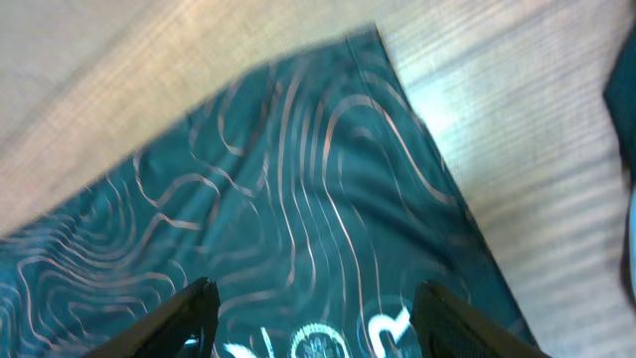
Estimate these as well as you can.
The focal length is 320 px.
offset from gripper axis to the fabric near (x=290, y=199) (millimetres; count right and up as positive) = -17, -34
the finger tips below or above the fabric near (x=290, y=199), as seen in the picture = below
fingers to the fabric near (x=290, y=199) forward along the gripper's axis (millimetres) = 123
